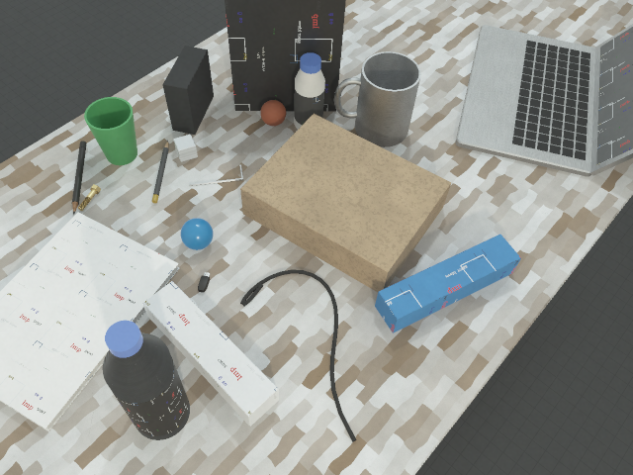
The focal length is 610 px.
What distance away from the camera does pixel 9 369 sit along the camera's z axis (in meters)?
0.704

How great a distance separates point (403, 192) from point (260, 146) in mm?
245

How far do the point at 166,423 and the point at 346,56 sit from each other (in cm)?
69.2

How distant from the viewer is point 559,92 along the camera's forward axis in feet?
3.309

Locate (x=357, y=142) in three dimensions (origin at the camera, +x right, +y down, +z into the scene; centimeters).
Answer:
(5.8, -13.6, 86.7)

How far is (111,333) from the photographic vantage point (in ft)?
1.740

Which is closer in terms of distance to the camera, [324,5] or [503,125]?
[324,5]

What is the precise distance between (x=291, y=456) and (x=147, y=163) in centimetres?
47.7

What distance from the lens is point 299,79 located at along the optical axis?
0.880m

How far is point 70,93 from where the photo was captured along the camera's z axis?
74.91 inches

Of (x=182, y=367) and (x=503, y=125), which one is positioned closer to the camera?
(x=182, y=367)

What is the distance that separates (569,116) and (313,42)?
0.433 metres

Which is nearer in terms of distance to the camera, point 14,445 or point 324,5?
point 14,445

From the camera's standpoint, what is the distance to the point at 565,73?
1036 millimetres

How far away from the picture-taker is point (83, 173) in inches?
35.00

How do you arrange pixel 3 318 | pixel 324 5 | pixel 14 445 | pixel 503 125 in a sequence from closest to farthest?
pixel 14 445
pixel 3 318
pixel 324 5
pixel 503 125

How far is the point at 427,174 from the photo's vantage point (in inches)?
32.94

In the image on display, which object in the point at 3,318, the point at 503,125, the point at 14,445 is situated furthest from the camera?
the point at 503,125

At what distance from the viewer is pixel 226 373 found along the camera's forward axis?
68.5 cm

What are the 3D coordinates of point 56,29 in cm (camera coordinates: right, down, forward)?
(-88.6, -71.1, 207.7)

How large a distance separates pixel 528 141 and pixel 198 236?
1.728ft

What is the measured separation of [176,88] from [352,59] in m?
0.336

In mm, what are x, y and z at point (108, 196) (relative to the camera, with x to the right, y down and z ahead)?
(-297, -58, 867)
